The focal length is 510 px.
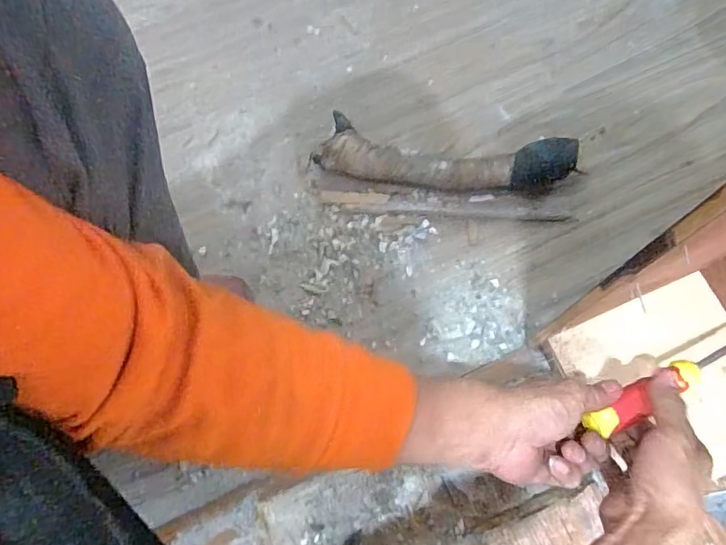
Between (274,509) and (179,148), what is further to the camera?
(179,148)

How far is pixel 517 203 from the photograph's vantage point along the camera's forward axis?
2.006 ft

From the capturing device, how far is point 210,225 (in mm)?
635

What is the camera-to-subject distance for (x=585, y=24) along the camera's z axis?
69.1cm

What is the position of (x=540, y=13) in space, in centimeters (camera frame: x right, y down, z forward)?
(24.9, -36.2, 70.3)

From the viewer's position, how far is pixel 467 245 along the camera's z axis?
1.993 ft

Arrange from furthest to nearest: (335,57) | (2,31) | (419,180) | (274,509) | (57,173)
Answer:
(335,57), (419,180), (274,509), (57,173), (2,31)

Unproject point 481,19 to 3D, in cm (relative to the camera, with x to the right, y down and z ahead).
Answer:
(16.6, -35.3, 70.5)

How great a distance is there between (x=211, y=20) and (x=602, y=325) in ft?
2.16

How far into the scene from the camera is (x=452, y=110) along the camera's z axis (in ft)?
2.17

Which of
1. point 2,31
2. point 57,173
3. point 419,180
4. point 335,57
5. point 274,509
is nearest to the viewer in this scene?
point 2,31

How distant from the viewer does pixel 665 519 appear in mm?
321

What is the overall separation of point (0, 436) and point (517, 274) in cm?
50.4

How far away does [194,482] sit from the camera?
554 millimetres

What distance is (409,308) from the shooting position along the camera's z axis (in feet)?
1.94

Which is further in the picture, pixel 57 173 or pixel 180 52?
pixel 180 52

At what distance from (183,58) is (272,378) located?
0.58 metres

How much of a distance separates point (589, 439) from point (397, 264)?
0.29 metres

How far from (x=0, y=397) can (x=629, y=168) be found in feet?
2.13

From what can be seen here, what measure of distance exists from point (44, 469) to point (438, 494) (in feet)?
1.46

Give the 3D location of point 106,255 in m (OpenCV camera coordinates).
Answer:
(-0.120, -0.008, 0.247)

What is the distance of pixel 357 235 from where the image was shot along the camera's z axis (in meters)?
0.61

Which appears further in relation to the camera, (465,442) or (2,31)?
(465,442)
